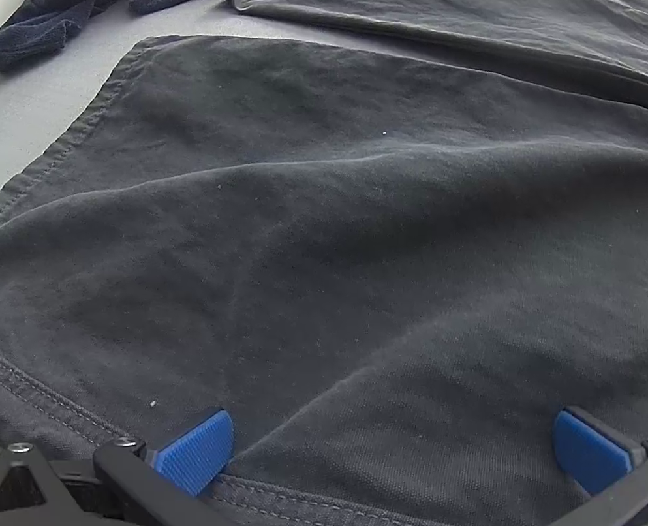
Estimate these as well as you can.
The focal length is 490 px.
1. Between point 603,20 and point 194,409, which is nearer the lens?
Pretty sure it's point 194,409.
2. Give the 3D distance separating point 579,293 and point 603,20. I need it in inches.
I get 11.0 inches.
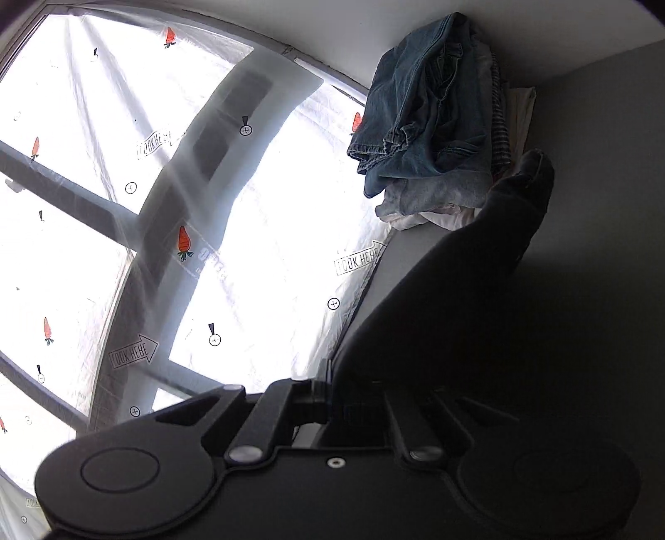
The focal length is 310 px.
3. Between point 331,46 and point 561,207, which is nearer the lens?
Pretty sure it's point 561,207.
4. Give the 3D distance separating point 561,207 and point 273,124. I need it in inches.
I get 24.0 inches.
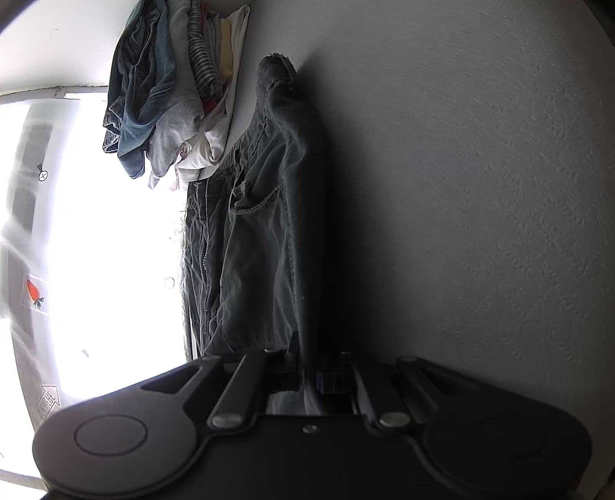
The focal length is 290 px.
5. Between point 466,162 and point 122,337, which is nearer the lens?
Pretty sure it's point 466,162.
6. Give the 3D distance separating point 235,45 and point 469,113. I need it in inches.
I get 18.0 inches.
